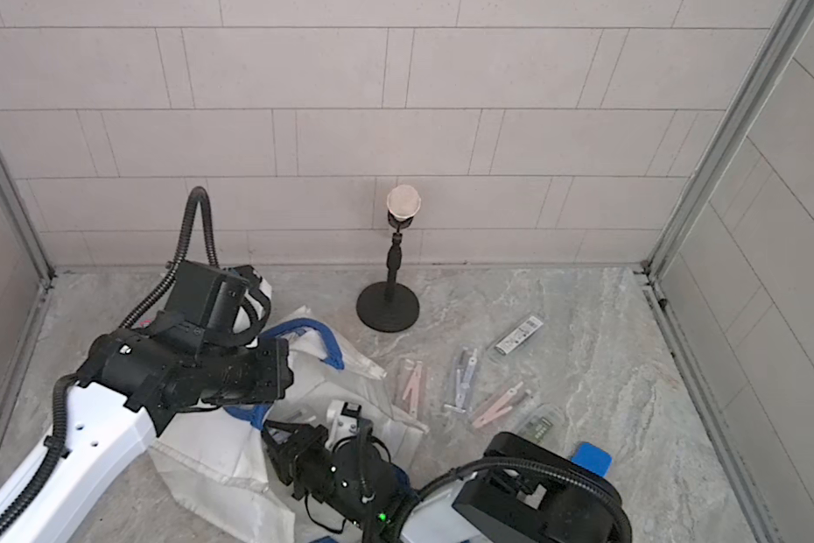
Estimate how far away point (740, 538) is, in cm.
89.2
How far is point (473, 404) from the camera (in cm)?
102.9
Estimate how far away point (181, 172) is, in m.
1.103
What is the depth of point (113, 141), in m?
1.054
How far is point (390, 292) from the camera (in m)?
1.139
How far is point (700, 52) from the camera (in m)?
0.948
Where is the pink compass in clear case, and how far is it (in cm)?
(494, 411), 101.6 cm
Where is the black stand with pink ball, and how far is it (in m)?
(390, 305), 1.152 m
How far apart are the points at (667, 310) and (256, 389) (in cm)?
90.8
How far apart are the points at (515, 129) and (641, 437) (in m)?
0.523
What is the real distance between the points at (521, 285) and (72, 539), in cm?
94.9
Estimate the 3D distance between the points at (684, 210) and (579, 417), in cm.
43.8
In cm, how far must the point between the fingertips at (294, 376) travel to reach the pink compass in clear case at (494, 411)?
40.5
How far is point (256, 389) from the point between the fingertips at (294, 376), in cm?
10.1
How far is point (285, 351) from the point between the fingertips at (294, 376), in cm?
10.1
